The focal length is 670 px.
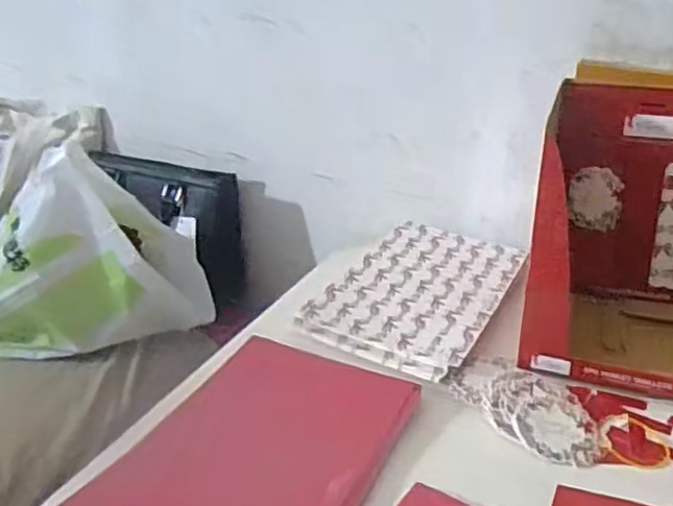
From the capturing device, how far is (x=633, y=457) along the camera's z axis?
0.542 m

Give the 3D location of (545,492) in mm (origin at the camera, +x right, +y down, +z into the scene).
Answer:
(160, 184, 509)

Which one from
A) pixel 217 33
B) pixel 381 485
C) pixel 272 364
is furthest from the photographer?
pixel 217 33

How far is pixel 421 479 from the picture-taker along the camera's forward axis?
52.5 cm

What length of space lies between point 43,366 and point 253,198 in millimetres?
360

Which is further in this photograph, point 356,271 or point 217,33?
point 217,33

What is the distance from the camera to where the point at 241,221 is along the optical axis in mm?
1047

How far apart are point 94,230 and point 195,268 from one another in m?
0.209

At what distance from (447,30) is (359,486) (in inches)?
22.83

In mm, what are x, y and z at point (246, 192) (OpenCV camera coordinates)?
(-134, -93, 1040)

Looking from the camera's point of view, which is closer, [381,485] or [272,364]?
[381,485]

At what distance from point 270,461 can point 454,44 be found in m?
0.565

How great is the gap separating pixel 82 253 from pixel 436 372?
0.443 metres

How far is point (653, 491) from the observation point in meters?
0.510

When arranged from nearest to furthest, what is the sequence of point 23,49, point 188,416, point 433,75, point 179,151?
point 188,416, point 433,75, point 179,151, point 23,49

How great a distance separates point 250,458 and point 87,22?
0.932 meters

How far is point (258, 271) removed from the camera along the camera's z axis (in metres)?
1.054

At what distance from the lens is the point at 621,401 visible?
1.994 ft

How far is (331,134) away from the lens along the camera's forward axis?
3.228 feet

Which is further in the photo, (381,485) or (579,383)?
(579,383)

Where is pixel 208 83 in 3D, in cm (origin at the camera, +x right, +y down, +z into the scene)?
(-18.7, -25.1, 100.7)

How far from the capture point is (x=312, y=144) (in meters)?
1.000

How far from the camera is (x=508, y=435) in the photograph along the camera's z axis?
0.558m
